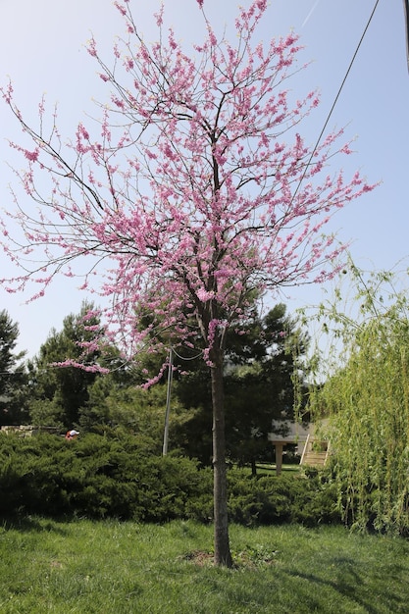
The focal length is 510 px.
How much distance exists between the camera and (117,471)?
7441 millimetres

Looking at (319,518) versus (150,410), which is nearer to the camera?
(319,518)

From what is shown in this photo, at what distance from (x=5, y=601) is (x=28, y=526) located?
7.03 ft

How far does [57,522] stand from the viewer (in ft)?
20.1

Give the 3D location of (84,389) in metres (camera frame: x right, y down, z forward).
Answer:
(-7.26, 5.03, 31.22)

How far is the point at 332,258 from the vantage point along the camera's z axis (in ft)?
21.6

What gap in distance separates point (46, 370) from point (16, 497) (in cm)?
2685

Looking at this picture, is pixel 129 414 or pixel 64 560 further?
pixel 129 414

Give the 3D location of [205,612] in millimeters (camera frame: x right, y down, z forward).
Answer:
(7, 2276, 3830)

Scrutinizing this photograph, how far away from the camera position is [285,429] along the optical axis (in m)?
21.8

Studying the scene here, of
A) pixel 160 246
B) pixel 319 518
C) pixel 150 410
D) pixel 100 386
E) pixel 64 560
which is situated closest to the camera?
pixel 64 560

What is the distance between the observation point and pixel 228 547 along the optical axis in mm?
5328

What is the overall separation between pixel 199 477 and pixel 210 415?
38.1 feet

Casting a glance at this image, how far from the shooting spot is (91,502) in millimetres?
6621

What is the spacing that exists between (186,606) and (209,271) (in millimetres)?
3427

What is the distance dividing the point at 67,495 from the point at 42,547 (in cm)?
156

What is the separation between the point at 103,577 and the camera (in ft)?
13.9

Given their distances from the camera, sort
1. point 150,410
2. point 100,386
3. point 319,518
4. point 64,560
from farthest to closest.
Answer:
point 100,386, point 150,410, point 319,518, point 64,560

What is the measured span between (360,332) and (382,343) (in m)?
0.36

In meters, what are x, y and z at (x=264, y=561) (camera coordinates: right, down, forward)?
(0.66, 2.81, 5.68)

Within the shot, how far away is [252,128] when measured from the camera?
6.07m

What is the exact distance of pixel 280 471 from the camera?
21.3 meters

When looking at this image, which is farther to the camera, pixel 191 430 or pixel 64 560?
pixel 191 430
